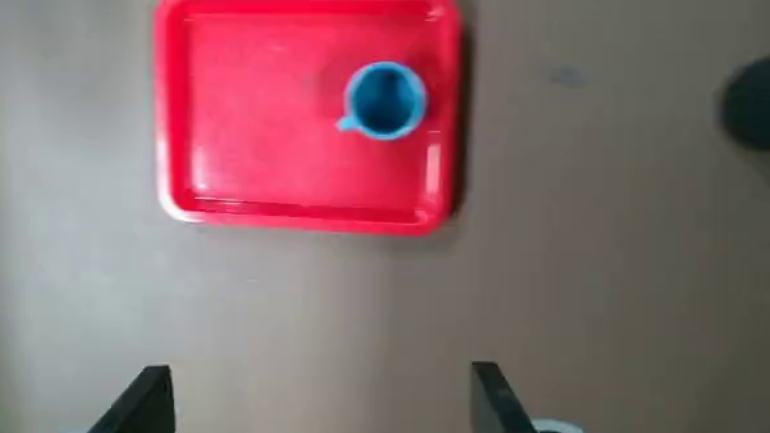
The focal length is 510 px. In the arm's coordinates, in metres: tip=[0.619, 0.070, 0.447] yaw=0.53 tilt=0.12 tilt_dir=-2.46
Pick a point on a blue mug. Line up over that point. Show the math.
Blue mug: at (385, 93)
Where the gripper would land: (391, 187)
Gap right in the image ≈ -0.005 m
Gap up in the image ≈ 0.106 m
Image right, in the arm's axes = (cos(yaw), sin(yaw)) = (cos(0.53), sin(0.53)) = (0.863, 0.506)
Image up, in the arm's axes = (-sin(yaw), cos(yaw)) = (-0.506, 0.863)
Move = gap right × image right + gap up × image up = -0.005 × (0.863, 0.506) + 0.106 × (-0.506, 0.863) = (-0.058, 0.089) m
Goal = tip + move = (0.619, 0.070) + (-0.058, 0.089) = (0.561, 0.159) m
Length of the move = √((-0.058)² + 0.089²) = 0.106 m
Lined up to begin with (within 0.02 m)? 0.106 ≥ 0.02, so no
